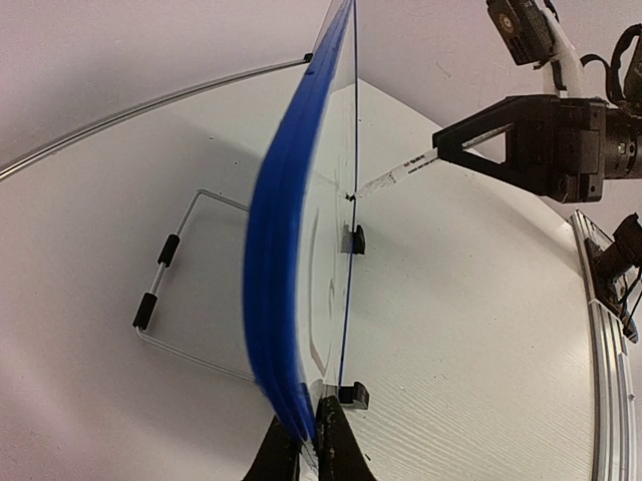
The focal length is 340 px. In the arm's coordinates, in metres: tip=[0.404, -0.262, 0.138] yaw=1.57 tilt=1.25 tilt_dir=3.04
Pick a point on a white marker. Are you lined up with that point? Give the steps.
White marker: at (408, 167)
Going straight down, the gripper lands at: (249, 459)
Gap right in the picture ≈ 0.066 m
Gap up in the picture ≈ 0.157 m
Picture right, in the arm's axes = (cos(yaw), sin(yaw)) = (cos(1.57), sin(1.57)) = (0.001, 1.000)
Picture up, in the arm's axes = (-sin(yaw), cos(yaw)) = (-1.000, 0.001)
Move = gap right * picture right + gap up * picture up = 0.066 * (0.001, 1.000) + 0.157 * (-1.000, 0.001) = (-0.157, 0.066) m
Target = tip + move = (0.404, -0.262) + (-0.157, 0.066) = (0.247, -0.196) m
Length of the move = sqrt((-0.157)^2 + 0.066^2) = 0.170 m
Lined up (within 0.02 m)? 0.170 >= 0.02, so no
